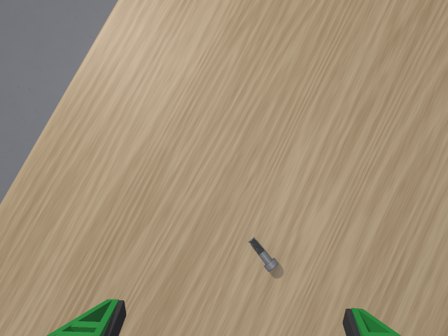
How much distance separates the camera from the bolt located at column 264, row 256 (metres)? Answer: I'd say 0.228 metres.
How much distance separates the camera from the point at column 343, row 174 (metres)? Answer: I'd say 0.237 metres.
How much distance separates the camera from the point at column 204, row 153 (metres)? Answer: I'd say 0.250 metres.
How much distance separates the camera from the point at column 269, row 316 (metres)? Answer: I'd say 0.230 metres.
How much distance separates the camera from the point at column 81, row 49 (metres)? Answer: I'd say 1.033 metres.
